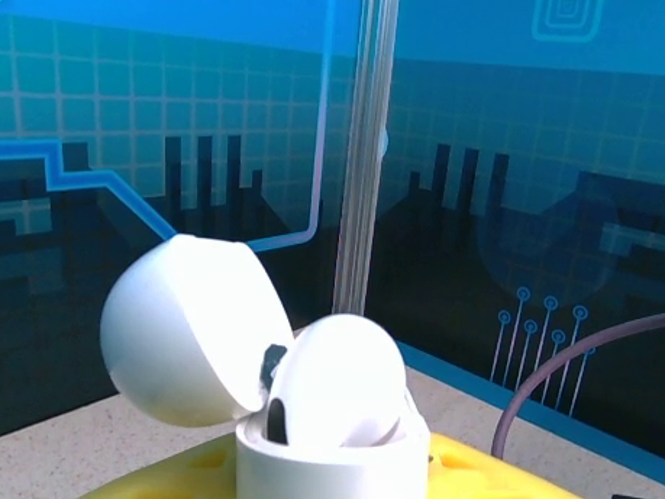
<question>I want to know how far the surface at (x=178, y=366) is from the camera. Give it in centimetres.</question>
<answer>Estimated at 6.5 cm.</answer>
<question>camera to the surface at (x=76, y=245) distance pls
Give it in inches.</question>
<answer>The surface at (x=76, y=245) sits about 22.7 in away.</answer>
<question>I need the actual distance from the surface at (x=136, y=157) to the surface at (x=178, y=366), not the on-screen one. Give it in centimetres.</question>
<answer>About 58.3 cm.</answer>
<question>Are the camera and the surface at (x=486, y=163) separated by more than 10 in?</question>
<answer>yes</answer>
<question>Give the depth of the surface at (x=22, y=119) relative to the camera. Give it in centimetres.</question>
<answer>Roughly 51.1 cm from the viewpoint.</answer>
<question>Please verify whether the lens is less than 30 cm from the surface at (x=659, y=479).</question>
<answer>no</answer>
